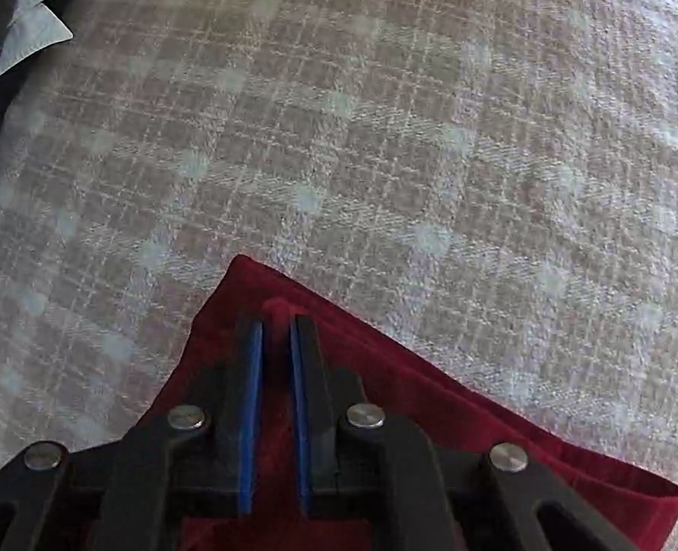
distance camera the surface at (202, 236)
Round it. 7 in, roughly.
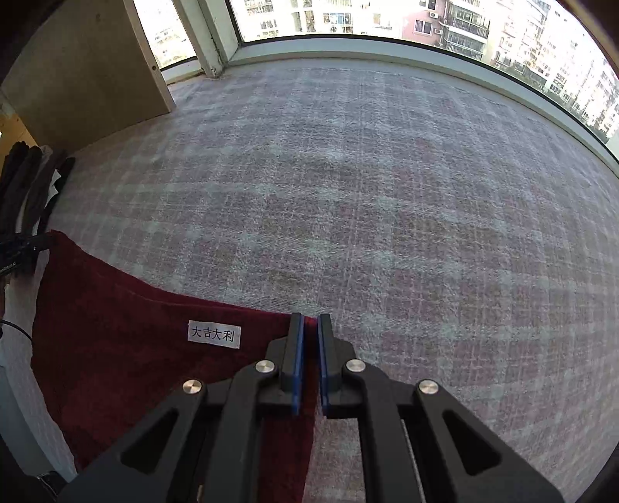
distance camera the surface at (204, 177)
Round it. 7 in, roughly.
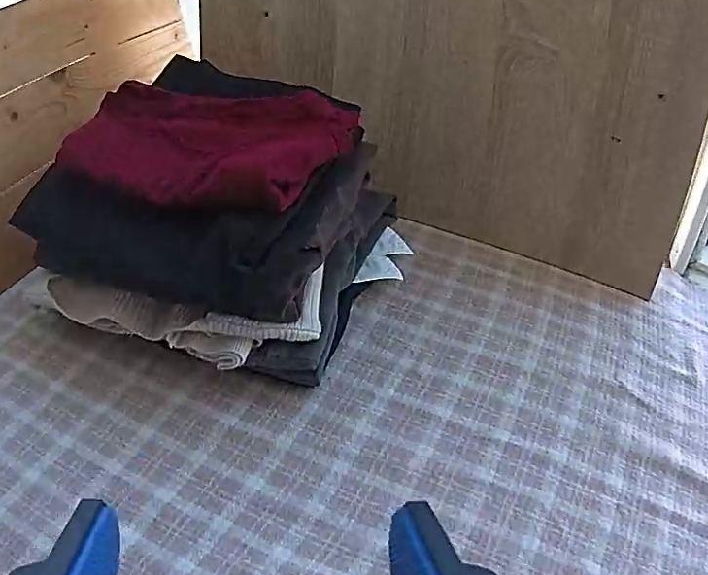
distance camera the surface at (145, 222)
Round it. 16 in, roughly.
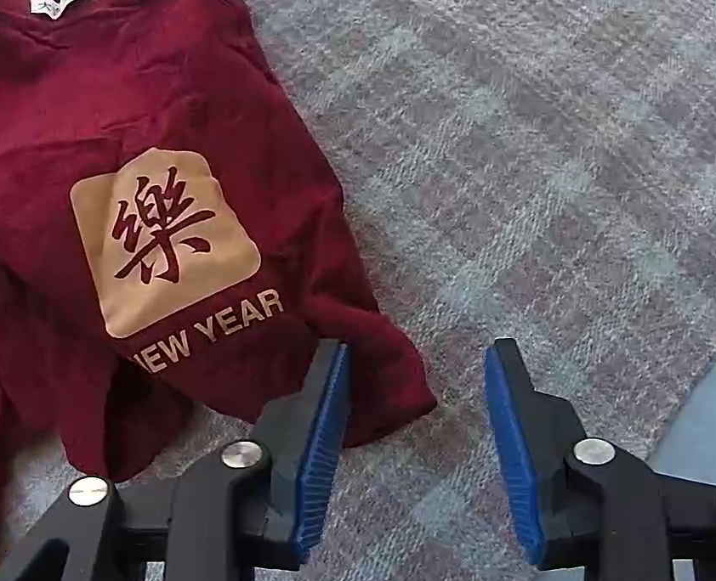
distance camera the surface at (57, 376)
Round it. 6 in, roughly.
